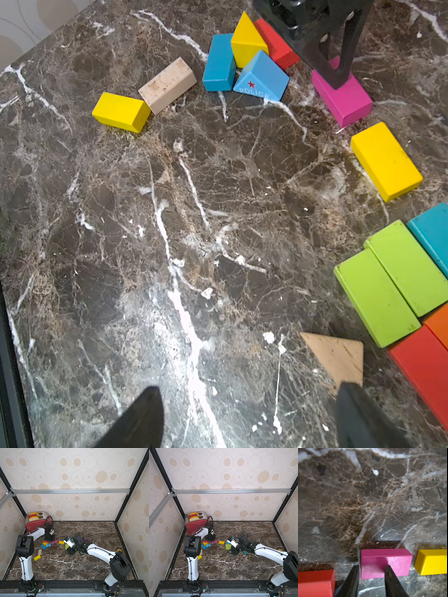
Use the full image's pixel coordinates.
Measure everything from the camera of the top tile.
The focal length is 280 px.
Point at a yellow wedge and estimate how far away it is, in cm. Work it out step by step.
Location: (245, 38)
Edge pixels: (231, 45), (258, 32)
Span in the image = √((258 − 231)² + (45 − 32)²) = 30 px
True span ≈ 2.9 cm
Depth = focal length × true span / span in the image = 280 × 2.9 / 30 = 27.1 cm
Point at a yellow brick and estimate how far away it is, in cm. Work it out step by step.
Location: (121, 112)
Edge pixels: (117, 127), (126, 96)
Span in the image = √((126 − 117)² + (127 − 96)²) = 32 px
True span ≈ 3.4 cm
Depth = focal length × true span / span in the image = 280 × 3.4 / 32 = 29.8 cm
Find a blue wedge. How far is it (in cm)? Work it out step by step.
Location: (260, 78)
Edge pixels: (244, 68), (285, 89)
Span in the image = √((285 − 244)² + (89 − 68)²) = 46 px
True span ≈ 4.5 cm
Depth = focal length × true span / span in the image = 280 × 4.5 / 46 = 27.4 cm
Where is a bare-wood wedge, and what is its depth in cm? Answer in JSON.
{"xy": [338, 354], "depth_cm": 18.0}
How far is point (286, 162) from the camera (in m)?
0.26
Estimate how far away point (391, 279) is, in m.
0.20
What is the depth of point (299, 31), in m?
0.18
